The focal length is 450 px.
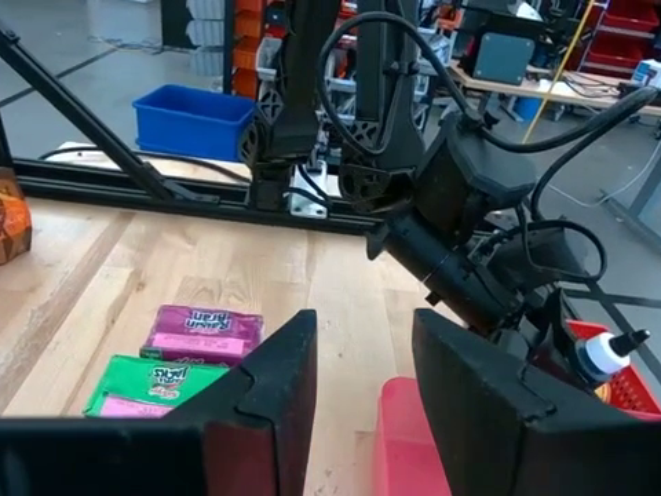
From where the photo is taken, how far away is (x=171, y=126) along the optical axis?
81.57 inches

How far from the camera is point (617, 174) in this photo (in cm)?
338.4

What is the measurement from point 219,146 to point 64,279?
5.743 ft

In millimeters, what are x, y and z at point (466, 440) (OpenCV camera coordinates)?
(23, 33, 76)

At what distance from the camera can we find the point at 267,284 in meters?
0.52

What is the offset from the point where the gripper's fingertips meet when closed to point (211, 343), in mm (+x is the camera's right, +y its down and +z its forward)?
(-81, 40, 162)

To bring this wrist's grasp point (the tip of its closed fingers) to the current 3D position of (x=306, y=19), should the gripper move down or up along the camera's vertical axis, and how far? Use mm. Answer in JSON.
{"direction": "up", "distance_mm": 243}

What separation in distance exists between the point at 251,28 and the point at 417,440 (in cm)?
240.5

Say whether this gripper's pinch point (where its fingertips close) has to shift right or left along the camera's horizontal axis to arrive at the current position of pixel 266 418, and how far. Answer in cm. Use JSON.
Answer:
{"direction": "left", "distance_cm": 1.6}

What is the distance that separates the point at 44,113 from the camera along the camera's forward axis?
269.7cm

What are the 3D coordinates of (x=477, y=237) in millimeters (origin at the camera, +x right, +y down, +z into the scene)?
(117, -8, 359)

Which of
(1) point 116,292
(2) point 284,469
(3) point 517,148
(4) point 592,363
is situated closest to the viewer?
(2) point 284,469

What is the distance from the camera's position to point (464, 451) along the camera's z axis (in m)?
0.08

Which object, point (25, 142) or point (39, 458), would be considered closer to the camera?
point (39, 458)

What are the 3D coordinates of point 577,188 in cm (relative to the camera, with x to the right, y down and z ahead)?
(168.9, -40.9, 308.6)

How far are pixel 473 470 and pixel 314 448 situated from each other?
31.0 cm

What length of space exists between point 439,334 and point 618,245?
112.28 inches

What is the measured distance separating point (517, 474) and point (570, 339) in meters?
0.34

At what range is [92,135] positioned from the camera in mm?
537

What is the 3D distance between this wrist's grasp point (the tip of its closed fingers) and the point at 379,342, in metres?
0.37

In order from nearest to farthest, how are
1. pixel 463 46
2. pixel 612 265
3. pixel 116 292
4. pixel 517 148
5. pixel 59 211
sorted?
pixel 517 148
pixel 116 292
pixel 59 211
pixel 463 46
pixel 612 265

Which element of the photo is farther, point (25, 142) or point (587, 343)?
point (25, 142)

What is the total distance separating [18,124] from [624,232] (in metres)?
3.56

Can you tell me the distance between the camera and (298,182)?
66.9 cm

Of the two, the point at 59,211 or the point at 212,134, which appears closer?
the point at 59,211

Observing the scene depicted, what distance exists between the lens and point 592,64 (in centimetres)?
368.3

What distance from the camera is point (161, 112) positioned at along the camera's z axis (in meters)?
2.05
